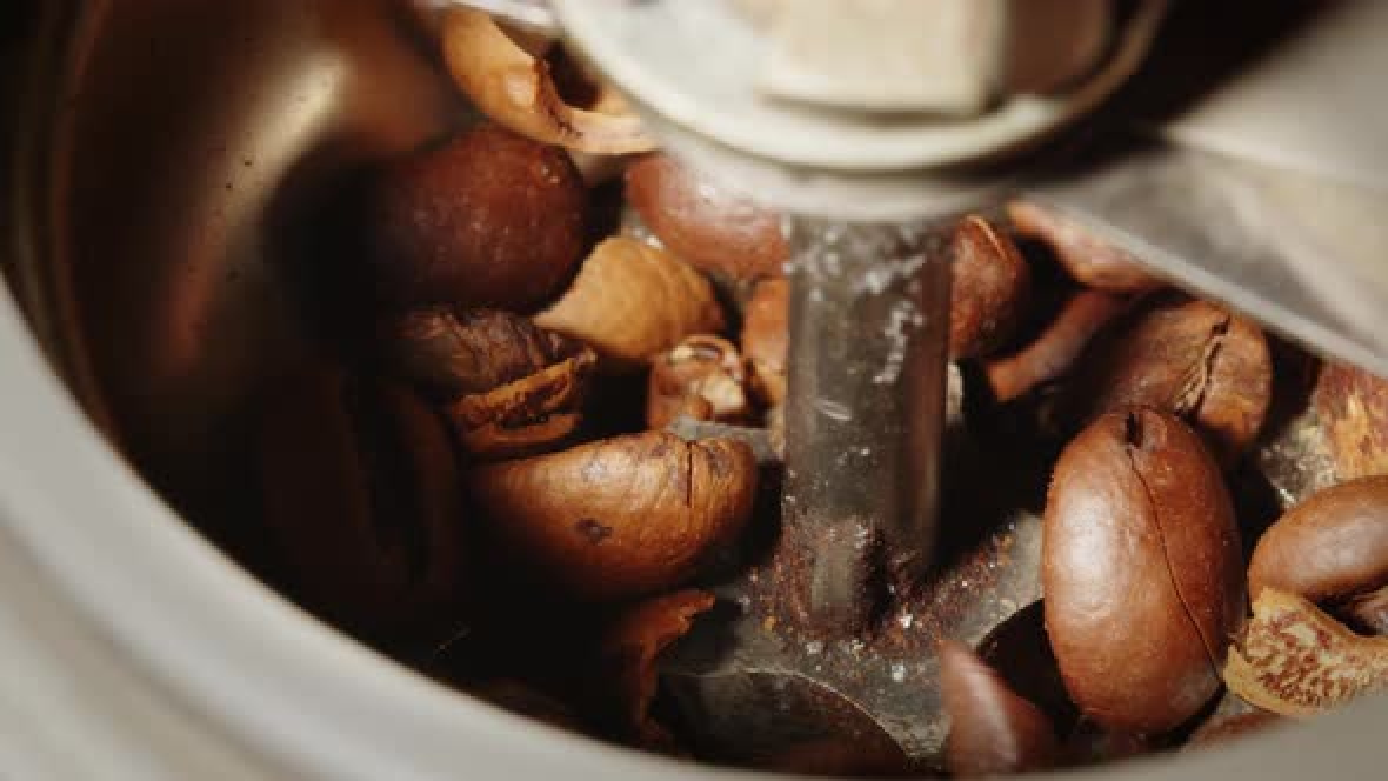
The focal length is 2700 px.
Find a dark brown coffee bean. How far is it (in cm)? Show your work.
Position in the image: (1139, 570)
Edge pixels: (1135, 410), (1144, 732)
Apparent span = √((1144 − 1135)² + (732 − 410)²) = 322 px
Physical span ≈ 1.1 cm
Depth = focal length × physical span ÷ apparent span = 2700 × 1.1 ÷ 322 = 9.2 cm
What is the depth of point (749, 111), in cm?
7.0
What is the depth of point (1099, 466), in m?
0.09
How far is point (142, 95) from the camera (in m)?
0.09
